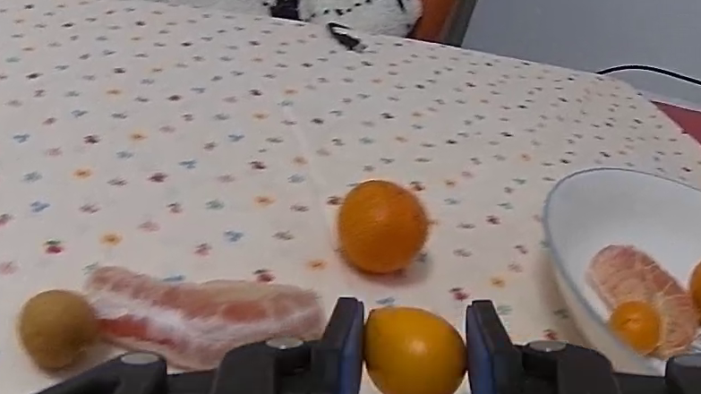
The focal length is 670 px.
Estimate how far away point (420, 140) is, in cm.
42.5
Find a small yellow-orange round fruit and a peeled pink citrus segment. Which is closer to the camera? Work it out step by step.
Small yellow-orange round fruit: at (382, 224), depth: about 27.7 cm
Peeled pink citrus segment: at (621, 272), depth: about 31.6 cm
Comparison: 27.7 < 31.6
Closer to the camera: small yellow-orange round fruit
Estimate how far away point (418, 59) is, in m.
0.56
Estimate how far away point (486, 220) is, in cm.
36.0
